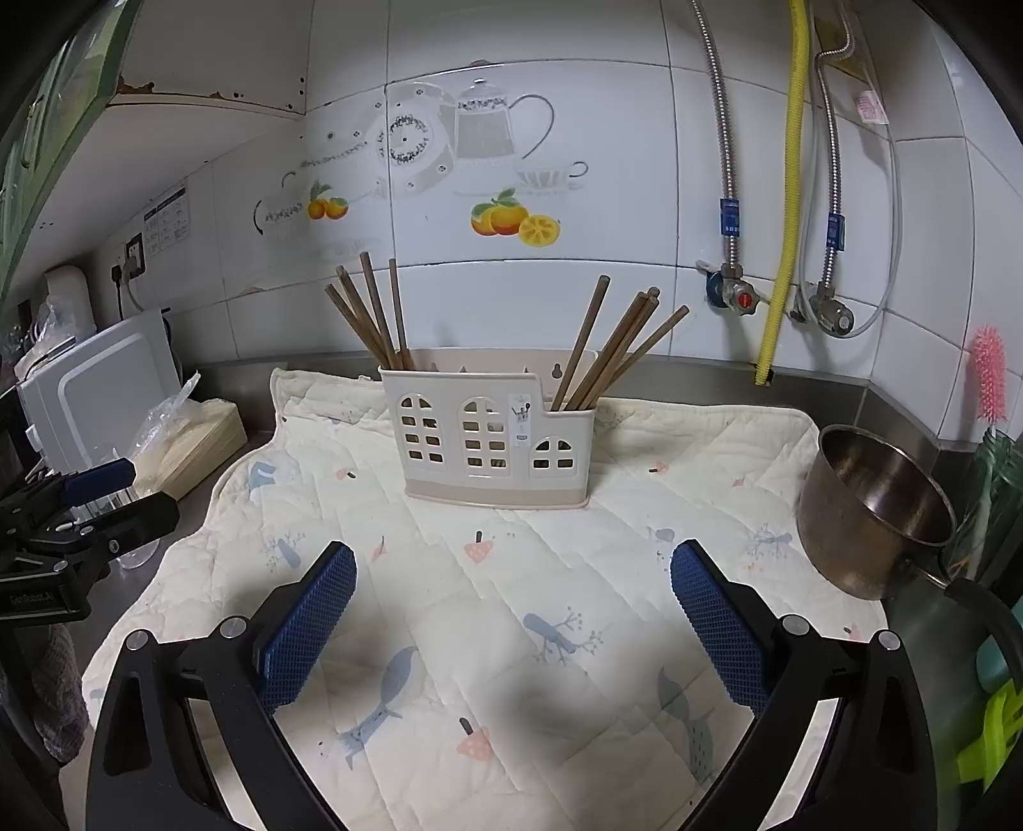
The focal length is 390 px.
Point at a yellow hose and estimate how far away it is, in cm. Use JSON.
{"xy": [793, 206], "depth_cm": 28.1}
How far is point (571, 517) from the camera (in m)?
0.372
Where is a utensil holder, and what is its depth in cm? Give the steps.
Pixel: (477, 436)
Edges: (393, 426), (592, 430)
Apparent span = sqrt((592 - 393)^2 + (430 - 426)^2) = 199 px
Real span: about 18.7 cm
Distance from the camera = focal length * real span / apparent span = 390 * 18.7 / 199 = 36.6 cm
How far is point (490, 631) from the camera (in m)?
0.265
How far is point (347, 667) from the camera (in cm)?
23.2
